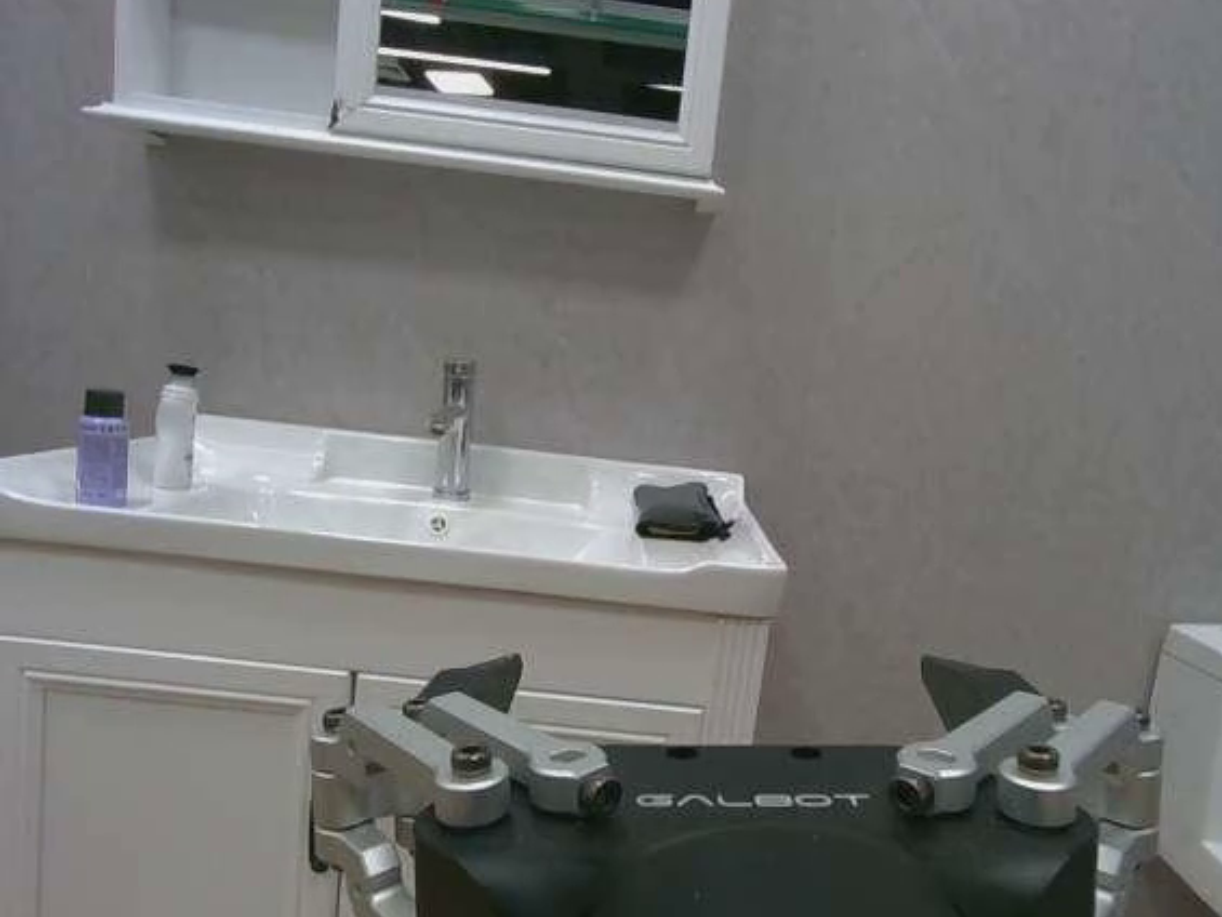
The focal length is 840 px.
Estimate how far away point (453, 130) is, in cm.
104.2
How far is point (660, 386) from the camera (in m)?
1.209
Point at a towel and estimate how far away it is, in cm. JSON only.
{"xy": [682, 511], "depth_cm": 106.4}
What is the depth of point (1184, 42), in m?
1.146
